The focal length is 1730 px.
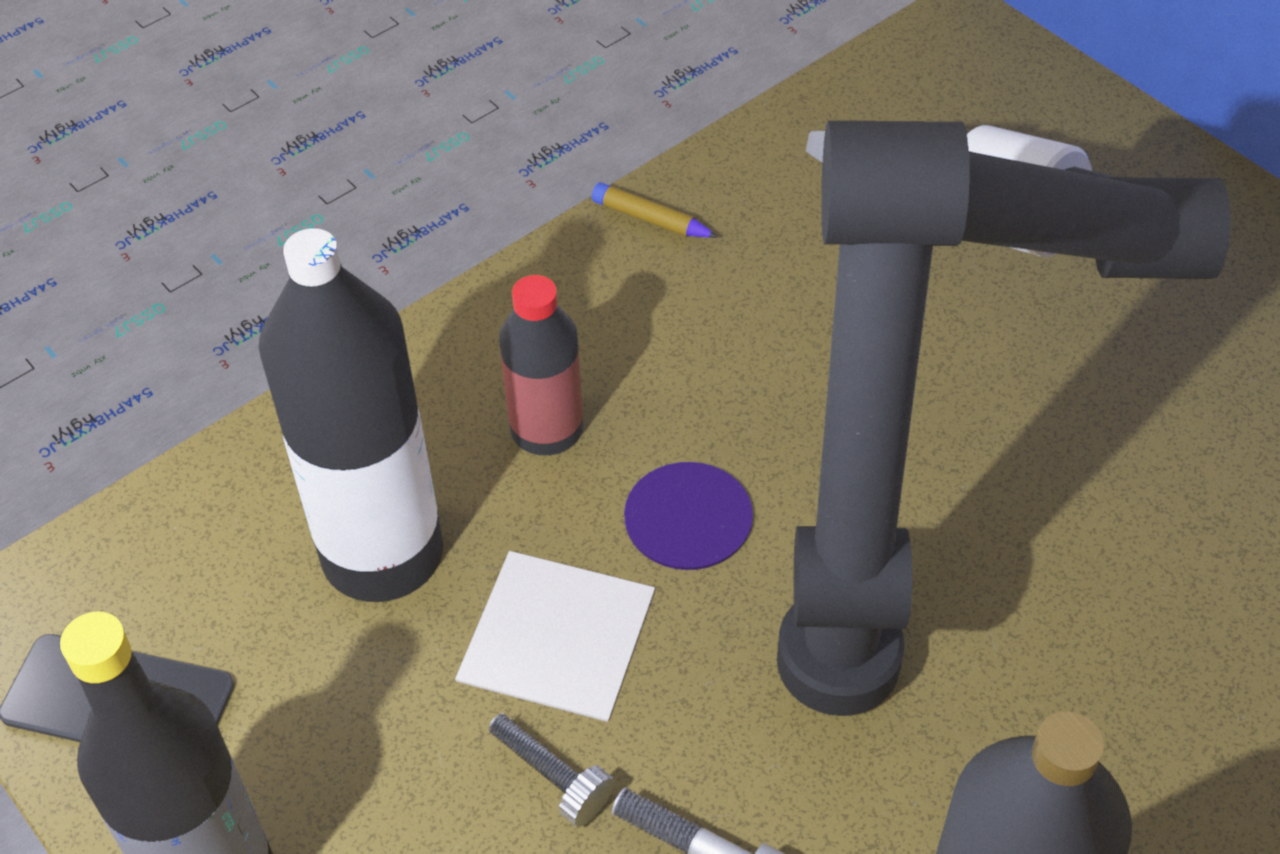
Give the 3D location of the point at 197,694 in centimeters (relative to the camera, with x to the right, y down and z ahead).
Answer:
(-29.6, 17.9, 116.1)

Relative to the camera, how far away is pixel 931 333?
1.358 meters

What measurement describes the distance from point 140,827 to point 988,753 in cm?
44.9

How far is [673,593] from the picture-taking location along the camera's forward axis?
3.984 ft

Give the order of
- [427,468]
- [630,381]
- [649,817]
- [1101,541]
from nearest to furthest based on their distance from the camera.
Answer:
[649,817] < [427,468] < [1101,541] < [630,381]

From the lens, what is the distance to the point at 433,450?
1.294 meters

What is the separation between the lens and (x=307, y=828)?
111.0 cm

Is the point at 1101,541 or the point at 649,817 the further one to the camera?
the point at 1101,541

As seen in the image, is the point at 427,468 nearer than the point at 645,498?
Yes

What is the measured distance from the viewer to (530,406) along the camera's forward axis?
4.084 feet

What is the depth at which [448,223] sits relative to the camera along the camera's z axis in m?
2.286

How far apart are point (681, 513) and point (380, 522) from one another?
0.751 feet

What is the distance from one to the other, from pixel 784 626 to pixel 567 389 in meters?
0.233

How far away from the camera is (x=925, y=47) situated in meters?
1.566

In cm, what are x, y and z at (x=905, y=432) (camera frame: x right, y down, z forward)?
(15.2, 0.3, 99.1)

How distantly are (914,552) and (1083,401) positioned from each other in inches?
7.70

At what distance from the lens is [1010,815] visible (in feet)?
2.702
